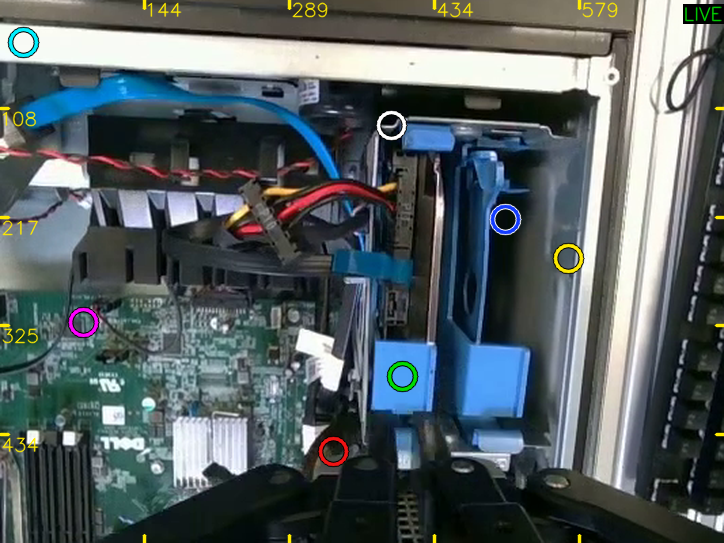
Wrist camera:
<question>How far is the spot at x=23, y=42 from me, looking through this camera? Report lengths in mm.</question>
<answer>Approx. 156 mm</answer>
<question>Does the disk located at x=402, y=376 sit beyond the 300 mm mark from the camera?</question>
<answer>No</answer>
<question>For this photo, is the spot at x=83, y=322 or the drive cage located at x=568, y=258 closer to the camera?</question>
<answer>The drive cage located at x=568, y=258</answer>
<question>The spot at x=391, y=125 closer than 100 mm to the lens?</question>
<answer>No</answer>
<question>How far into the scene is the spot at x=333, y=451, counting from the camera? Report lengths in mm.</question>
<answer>Approx. 263 mm</answer>
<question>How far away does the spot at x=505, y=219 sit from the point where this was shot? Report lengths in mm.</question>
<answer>Approx. 235 mm</answer>
